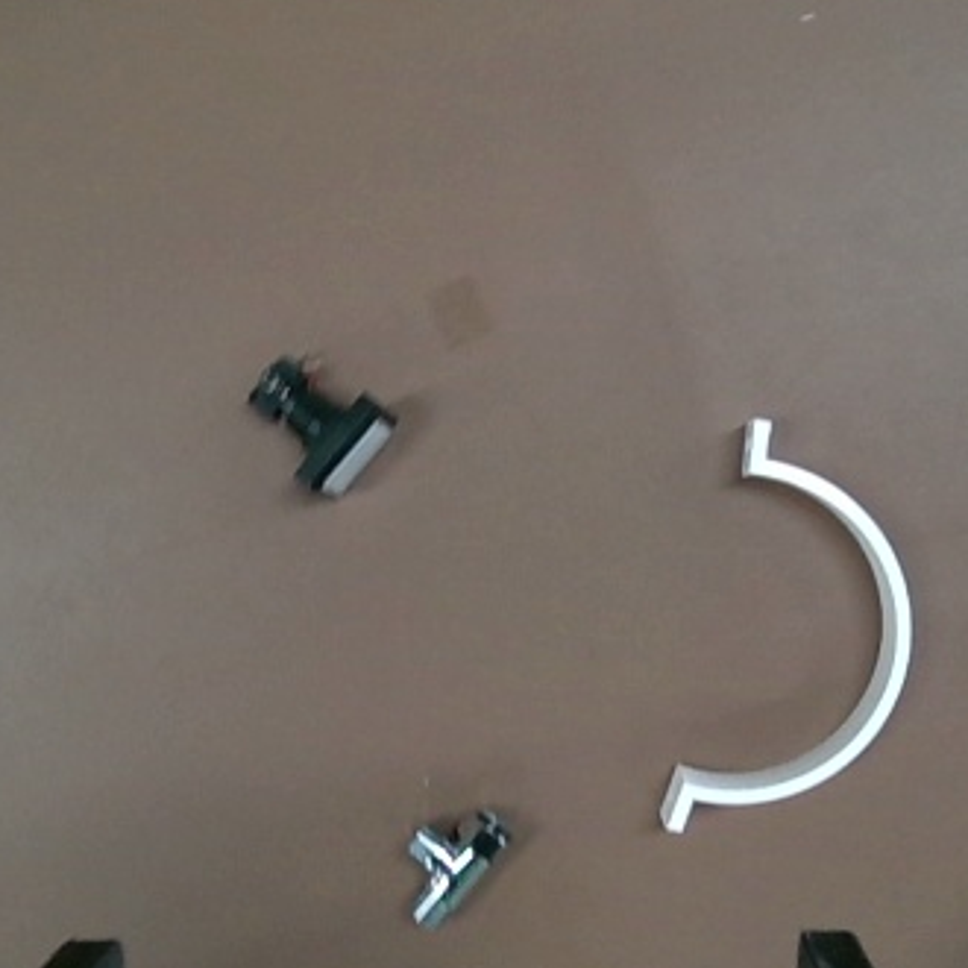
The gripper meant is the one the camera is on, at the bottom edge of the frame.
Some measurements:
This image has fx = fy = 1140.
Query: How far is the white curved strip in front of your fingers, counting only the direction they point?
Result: 35.7 centimetres
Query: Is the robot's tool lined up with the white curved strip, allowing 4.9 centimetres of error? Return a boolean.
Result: false
